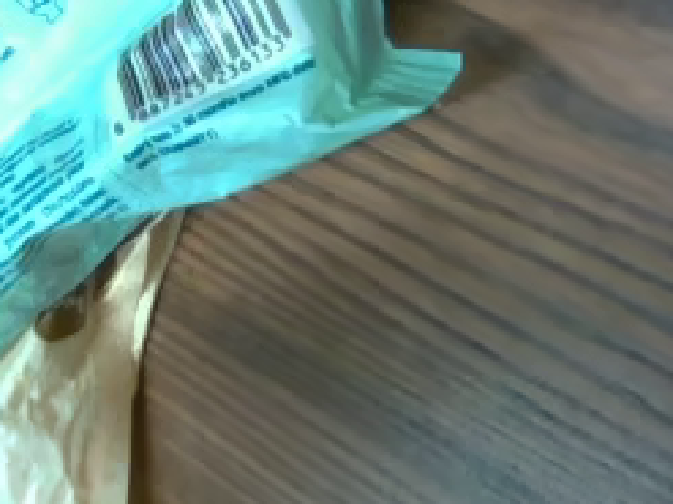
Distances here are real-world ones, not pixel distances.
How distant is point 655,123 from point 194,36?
0.064 metres

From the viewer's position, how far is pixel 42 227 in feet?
0.408

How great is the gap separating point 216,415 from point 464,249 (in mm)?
68

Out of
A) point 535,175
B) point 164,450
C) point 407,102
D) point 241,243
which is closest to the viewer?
point 407,102

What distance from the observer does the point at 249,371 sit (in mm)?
177

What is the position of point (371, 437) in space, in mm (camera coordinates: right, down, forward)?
(6, 35, 165)

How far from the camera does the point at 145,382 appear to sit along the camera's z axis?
19.3 cm

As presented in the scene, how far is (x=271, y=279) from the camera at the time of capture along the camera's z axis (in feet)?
0.555

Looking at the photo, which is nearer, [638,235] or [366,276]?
[638,235]

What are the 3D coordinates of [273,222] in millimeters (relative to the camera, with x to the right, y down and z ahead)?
(-12, -5, 166)

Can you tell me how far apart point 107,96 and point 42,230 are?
2.2 cm

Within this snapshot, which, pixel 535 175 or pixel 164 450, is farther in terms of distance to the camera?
pixel 164 450

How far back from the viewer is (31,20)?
13.1 cm

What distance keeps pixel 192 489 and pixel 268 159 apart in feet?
0.332

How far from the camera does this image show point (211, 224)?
0.174m

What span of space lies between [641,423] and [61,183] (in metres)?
0.093

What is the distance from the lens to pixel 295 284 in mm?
167

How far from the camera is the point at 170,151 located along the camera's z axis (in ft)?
0.386

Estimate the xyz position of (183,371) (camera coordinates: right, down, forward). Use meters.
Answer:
(-0.033, 0.026, 0.186)

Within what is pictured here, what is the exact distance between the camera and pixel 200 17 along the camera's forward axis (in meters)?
0.116

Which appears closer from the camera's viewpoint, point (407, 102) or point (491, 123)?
point (407, 102)

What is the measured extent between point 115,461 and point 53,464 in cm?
1.5

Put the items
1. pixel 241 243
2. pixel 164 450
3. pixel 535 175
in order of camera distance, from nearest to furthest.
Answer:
1. pixel 535 175
2. pixel 241 243
3. pixel 164 450
